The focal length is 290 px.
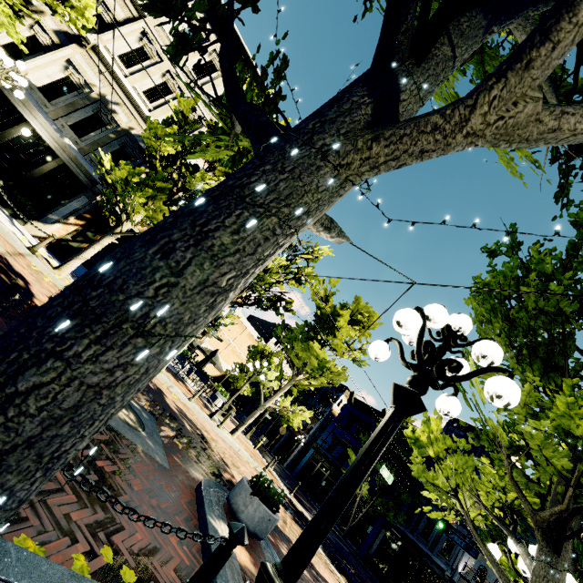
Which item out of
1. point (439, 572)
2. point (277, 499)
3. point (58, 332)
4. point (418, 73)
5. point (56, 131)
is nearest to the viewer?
point (58, 332)

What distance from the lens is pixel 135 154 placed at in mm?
14195

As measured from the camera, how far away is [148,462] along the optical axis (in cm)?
466

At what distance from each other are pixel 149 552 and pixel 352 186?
4.00 m

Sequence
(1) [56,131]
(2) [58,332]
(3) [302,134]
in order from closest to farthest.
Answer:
1. (2) [58,332]
2. (3) [302,134]
3. (1) [56,131]

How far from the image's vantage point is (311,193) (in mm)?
915

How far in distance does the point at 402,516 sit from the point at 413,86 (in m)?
28.2

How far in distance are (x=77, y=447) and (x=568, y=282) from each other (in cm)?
531

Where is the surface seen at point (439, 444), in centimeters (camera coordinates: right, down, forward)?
(259, 269, 510)

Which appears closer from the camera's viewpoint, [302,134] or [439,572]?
[302,134]

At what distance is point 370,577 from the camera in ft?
60.1

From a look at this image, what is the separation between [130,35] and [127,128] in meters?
4.33

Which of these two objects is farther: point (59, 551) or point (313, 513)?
point (313, 513)

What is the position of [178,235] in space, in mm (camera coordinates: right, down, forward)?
(-290, -143, 747)

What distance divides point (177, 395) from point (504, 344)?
1126cm

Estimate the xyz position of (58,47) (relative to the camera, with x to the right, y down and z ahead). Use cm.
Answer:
(-1006, -1053, 1260)

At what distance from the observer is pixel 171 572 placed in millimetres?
3025

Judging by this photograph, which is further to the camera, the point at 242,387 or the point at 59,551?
the point at 242,387

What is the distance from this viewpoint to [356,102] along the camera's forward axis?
3.38ft

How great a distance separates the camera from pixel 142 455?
4676 millimetres

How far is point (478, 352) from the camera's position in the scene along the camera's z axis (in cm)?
263

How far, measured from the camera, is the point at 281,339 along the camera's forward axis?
51.7 feet

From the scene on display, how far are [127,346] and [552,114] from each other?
1.25 meters
